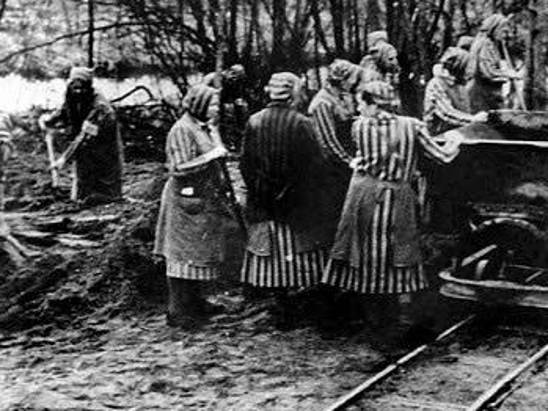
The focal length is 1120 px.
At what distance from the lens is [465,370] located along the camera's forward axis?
686 centimetres

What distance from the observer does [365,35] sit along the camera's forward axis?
8.53 m

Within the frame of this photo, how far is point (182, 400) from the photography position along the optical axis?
21.0 ft

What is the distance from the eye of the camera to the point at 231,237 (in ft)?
25.1

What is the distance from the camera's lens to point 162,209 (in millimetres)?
7475

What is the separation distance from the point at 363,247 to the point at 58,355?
2.02 m

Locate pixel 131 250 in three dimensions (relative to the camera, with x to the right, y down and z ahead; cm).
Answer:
(-99, 31, 789)

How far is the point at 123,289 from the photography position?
7.75m

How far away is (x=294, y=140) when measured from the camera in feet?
23.9

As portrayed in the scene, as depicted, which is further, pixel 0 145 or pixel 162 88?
pixel 162 88

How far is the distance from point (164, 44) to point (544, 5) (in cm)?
503

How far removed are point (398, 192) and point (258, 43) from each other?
53.8 inches

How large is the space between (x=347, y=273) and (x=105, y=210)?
177cm

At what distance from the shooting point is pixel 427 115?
9.26 m

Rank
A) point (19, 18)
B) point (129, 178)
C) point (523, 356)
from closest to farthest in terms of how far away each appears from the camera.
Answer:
point (19, 18)
point (523, 356)
point (129, 178)

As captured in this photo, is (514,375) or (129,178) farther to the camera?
(129,178)

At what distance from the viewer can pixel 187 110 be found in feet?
23.6

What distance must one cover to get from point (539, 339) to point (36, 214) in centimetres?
339

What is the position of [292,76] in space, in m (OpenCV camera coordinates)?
(0.12, -0.84, 7.26)

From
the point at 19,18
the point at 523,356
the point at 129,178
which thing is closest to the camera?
the point at 19,18

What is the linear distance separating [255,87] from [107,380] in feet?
7.80

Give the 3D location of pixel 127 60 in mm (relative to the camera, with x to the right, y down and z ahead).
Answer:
(-902, -901, 7029)

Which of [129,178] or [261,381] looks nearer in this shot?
[261,381]
